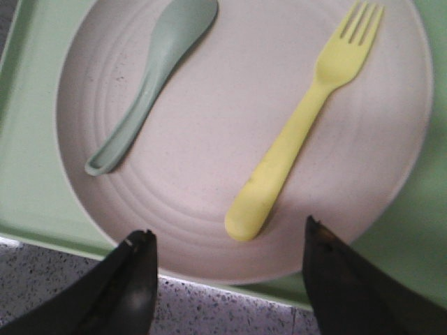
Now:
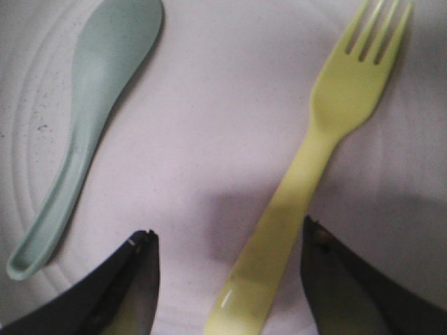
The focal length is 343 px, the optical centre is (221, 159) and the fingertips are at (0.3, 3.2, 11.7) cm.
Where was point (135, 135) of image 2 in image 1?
[188, 86]
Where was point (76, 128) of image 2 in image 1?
[147, 78]
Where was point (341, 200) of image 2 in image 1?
[330, 133]
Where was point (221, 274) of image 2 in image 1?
[240, 183]
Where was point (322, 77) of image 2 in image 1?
[323, 52]
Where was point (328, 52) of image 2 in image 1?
[328, 37]
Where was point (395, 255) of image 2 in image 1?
[365, 170]
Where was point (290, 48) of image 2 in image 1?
[303, 34]
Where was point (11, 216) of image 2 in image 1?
[89, 135]
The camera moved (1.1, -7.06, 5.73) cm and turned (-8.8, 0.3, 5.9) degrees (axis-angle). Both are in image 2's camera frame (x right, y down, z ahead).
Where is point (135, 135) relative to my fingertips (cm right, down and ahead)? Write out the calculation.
In image 1: (188, 86)
Lens distortion: small
With the camera's turn undone = (188, 86) rotated by (8.8, -0.3, -5.9) degrees = (174, 33)
Shift in y = 33 - 135 = -102 px
Pixels from centre = 33 - 159 = -126 px
Depth = (focal length * move down - pixels from centre * move ahead) / shift = (343 * (-7.06) - (-126) * 5.73) / (-102) = (-2421.58 - (-721.98)) / (-102) = -1699.6 / (-102) = 16.7 cm
Right of the camera = (x - centre x) * depth / focal length = (135 - 221) * 16.7 / 343 = -4.2 cm
Down from the camera = (y - centre y) * depth / focal length = (135 - 159) * 16.7 / 343 = -1.2 cm
Offset = (right, down, depth) - fingertips = (-4.2, -1.2, 16.7) - (0.3, 3.2, 11.7) = (-4.5, -4.4, 5.0) cm
Is that point where the fingertips would close? no
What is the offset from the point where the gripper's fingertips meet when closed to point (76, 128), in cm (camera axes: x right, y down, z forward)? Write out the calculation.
In image 1: (147, 78)
Lens distortion: small
With the camera's turn undone = (147, 78) rotated by (8.8, -0.3, -5.9) degrees = (130, 29)
Shift in y = 29 - 128 = -99 px
Pixels from centre = 29 - 159 = -130 px
Depth = (focal length * move down - pixels from centre * move ahead) / shift = (343 * (-7.06) - (-130) * 5.73) / (-99) = (-2421.58 - (-744.9)) / (-99) = -1676.68 / (-99) = 16.9 cm
Right of the camera = (x - centre x) * depth / focal length = (76 - 221) * 16.9 / 343 = -7.1 cm
Down from the camera = (y - centre y) * depth / focal length = (128 - 159) * 16.9 / 343 = -1.5 cm
Offset = (right, down, depth) - fingertips = (-7.1, -1.5, 16.9) - (0.3, 3.2, 11.7) = (-7.4, -4.7, 5.2) cm
Is that point where the fingertips would close? no
